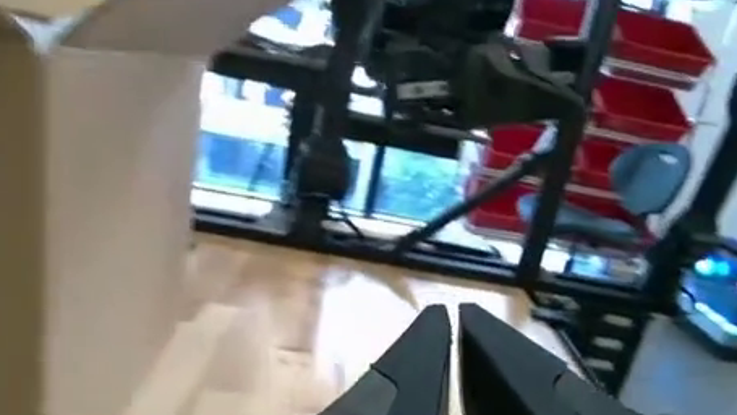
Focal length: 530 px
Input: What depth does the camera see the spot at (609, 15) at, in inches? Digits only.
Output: 27.5
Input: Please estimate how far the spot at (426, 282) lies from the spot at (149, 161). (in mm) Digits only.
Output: 547
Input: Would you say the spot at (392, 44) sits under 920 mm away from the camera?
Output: yes
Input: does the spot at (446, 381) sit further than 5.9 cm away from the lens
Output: yes
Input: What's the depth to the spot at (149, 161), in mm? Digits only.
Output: 392
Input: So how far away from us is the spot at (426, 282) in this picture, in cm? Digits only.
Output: 85.1
